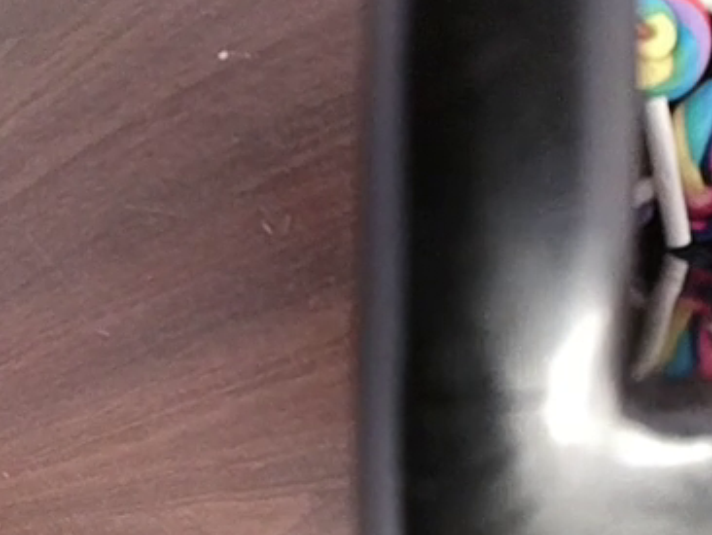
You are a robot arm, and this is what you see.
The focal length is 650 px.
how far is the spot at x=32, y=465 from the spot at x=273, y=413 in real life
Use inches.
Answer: That's roughly 4.1 inches.
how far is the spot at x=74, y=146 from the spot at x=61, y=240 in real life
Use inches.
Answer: That's roughly 1.3 inches.
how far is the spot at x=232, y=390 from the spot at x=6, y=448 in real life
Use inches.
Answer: That's roughly 4.1 inches.
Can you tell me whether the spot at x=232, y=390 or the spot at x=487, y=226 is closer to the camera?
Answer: Should be the spot at x=487, y=226.
